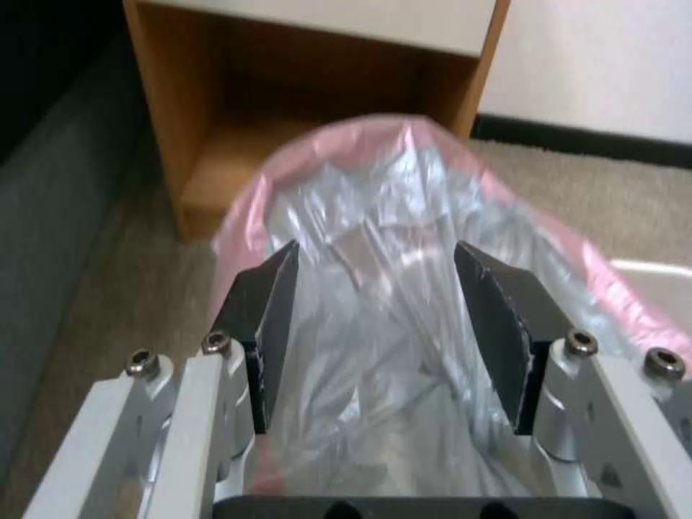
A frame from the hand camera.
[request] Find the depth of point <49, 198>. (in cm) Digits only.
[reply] 42.3
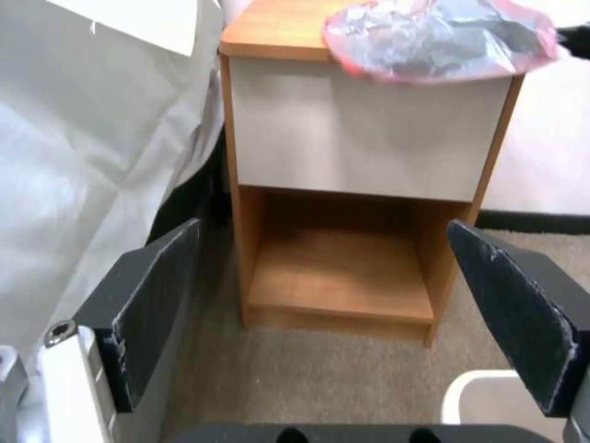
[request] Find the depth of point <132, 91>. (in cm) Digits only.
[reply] 22.1
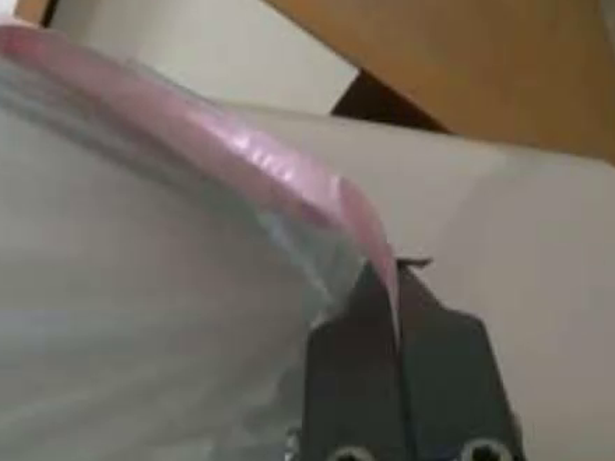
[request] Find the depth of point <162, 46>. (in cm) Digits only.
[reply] 35.4
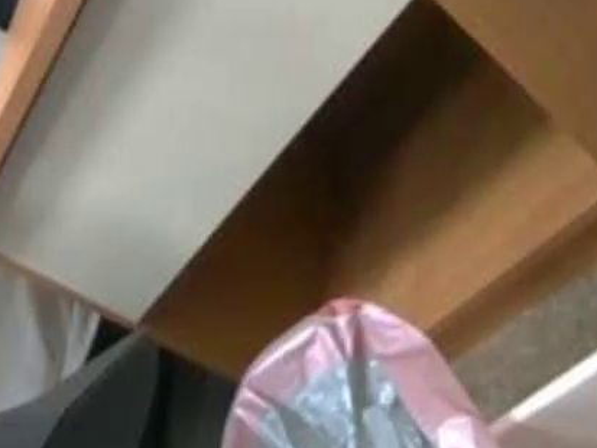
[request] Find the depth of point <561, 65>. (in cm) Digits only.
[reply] 48.3
